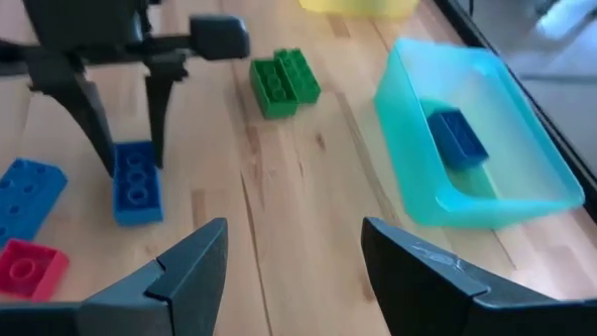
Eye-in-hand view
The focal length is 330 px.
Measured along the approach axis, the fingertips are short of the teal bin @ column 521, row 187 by 7.5 in.
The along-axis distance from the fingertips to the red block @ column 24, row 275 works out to 2.8 in.
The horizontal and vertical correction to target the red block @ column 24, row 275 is 6.5 in to the left and 2.8 in down.
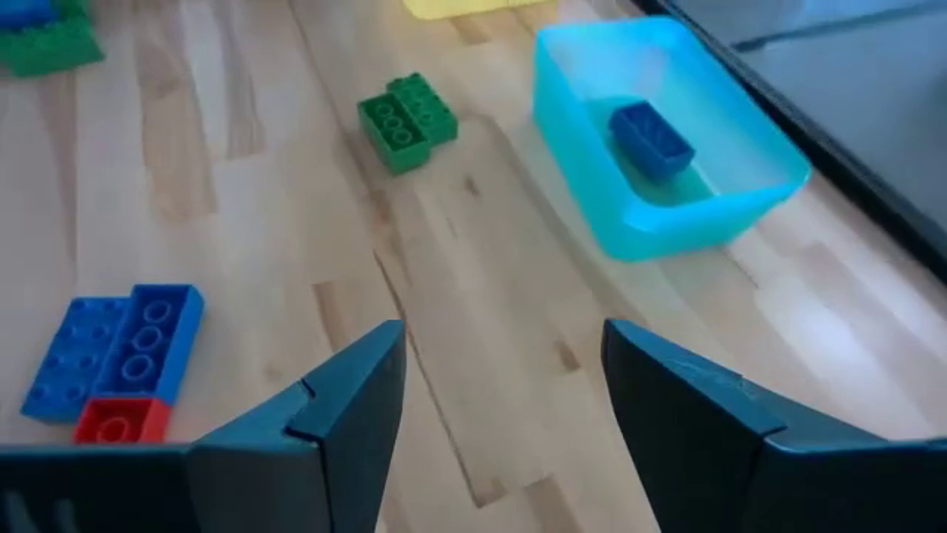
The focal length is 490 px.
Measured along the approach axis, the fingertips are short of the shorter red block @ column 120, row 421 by 3.5 in.
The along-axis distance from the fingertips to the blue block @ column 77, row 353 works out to 4.6 in.
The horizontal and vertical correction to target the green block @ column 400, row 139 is 2.5 in to the left and 0.6 in up.
